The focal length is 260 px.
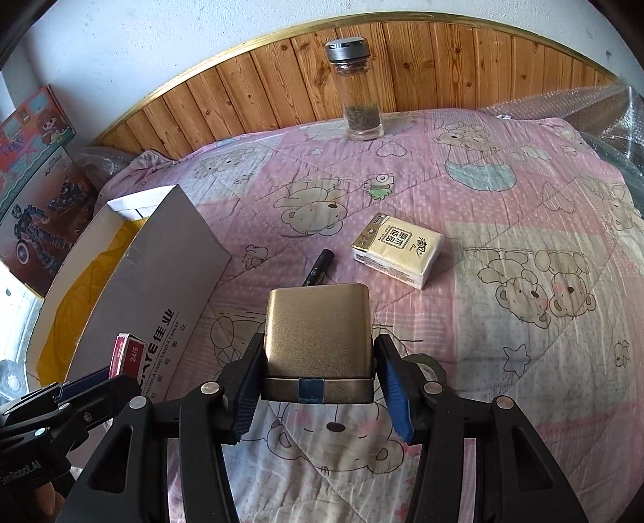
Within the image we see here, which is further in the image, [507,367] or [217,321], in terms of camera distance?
[217,321]

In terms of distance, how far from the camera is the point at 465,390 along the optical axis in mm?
153

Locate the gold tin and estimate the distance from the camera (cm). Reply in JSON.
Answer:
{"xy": [317, 324], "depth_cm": 10.1}

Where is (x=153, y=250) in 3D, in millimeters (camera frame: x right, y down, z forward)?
(-154, -12, 195)

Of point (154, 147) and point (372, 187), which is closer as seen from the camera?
point (372, 187)

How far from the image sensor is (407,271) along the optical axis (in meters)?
0.209

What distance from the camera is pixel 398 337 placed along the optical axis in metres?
0.196

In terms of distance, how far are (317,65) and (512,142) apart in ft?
1.320

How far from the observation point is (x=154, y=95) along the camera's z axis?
0.448 metres

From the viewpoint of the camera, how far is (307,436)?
0.532ft

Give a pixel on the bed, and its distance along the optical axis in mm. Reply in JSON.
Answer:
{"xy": [528, 225], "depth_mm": 222}

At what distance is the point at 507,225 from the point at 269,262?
0.907 ft

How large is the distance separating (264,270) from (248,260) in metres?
0.029

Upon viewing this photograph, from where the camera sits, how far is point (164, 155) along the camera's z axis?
2.017 feet

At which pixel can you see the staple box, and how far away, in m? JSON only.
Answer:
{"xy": [125, 357], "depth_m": 0.101}

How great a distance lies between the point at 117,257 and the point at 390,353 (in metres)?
0.433

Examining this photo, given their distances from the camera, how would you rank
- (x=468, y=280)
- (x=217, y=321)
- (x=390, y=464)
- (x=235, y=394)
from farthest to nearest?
(x=217, y=321) > (x=468, y=280) > (x=390, y=464) > (x=235, y=394)

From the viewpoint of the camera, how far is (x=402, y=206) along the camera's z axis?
284 mm

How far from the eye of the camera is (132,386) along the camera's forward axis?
3.78 inches

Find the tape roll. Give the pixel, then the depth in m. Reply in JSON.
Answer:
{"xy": [429, 361], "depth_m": 0.168}

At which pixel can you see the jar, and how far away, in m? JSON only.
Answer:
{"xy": [359, 92], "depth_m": 0.344}

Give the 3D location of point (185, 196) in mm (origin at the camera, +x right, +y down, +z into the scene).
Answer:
(-137, -67, 225)

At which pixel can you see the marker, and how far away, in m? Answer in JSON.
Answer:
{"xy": [317, 268], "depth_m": 0.246}
